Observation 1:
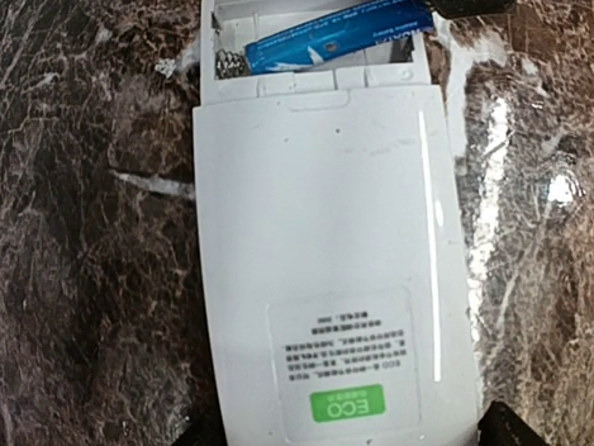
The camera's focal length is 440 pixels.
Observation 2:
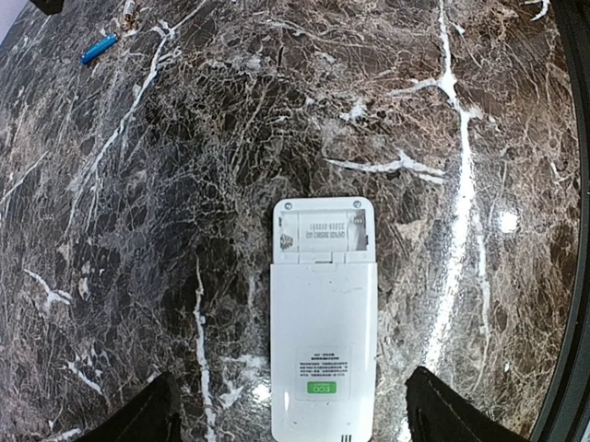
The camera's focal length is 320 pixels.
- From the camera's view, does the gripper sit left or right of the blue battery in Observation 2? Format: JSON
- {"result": "right"}
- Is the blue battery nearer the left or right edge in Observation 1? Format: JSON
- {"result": "right"}
